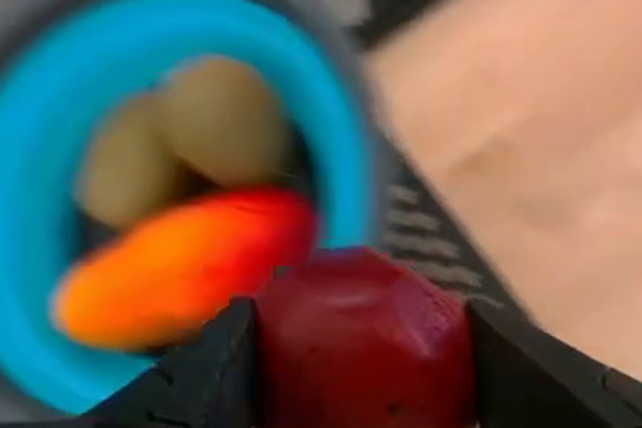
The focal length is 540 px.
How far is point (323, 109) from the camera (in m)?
0.222
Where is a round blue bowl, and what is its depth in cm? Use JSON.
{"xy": [0, 204], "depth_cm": 25.0}
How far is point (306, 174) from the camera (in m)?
0.243
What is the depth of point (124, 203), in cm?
23.7
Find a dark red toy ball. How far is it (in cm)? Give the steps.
Pixel: (363, 373)
Opposite edges: (261, 381), (473, 372)
Span in the image = √((473 − 261)² + (381 − 372)²) = 212 px
True span ≈ 3.6 cm
Depth = focal length × true span ÷ span in the image = 540 × 3.6 ÷ 212 = 9.2 cm
